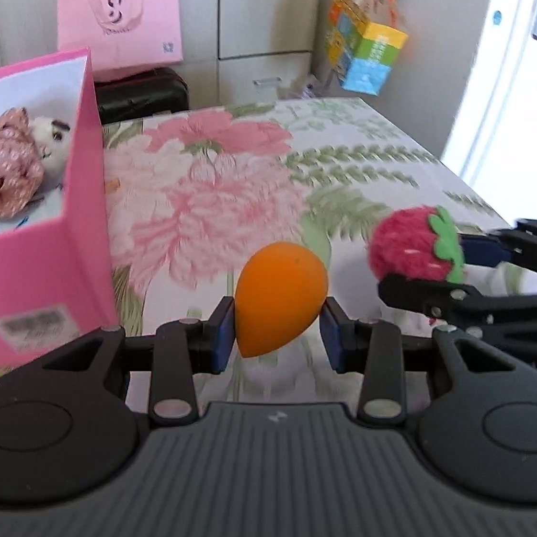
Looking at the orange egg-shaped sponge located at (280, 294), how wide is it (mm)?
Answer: Just about 37 mm.
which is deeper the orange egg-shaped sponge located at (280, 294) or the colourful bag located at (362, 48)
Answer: The colourful bag.
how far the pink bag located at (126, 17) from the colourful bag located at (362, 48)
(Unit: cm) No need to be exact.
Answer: The distance is about 57 cm.
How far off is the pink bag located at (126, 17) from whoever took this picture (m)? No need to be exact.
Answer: It's roughly 0.71 m from the lens.
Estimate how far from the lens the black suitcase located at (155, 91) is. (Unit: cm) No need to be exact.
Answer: I'd estimate 80 cm.
